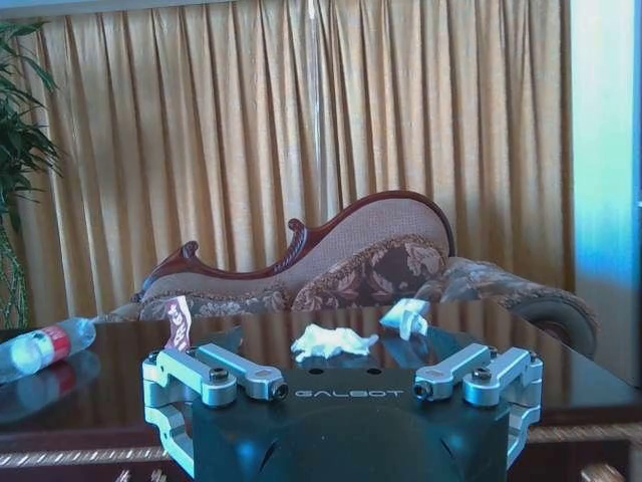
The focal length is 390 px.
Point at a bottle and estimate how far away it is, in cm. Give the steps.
Position in the image: (45, 347)
Opposite edges: (38, 329), (51, 363)
Size in the image = sqrt((51 - 38)^2 + (363 - 329)^2) = 36 px
Physical size: about 6.0 cm
Distance from the camera = focal length * physical size / size in the image = 390 * 6.0 / 36 = 65.0 cm
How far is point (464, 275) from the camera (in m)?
1.624
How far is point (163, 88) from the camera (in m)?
2.527
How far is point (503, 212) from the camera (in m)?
2.558
